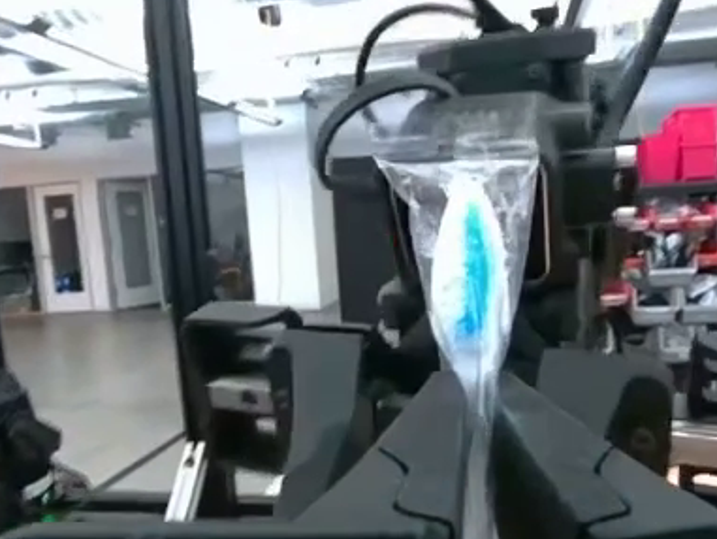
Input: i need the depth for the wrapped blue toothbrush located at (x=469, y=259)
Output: 0.11 metres
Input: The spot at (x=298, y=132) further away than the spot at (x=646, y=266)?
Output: Yes
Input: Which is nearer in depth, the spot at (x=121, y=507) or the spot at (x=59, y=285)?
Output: The spot at (x=121, y=507)
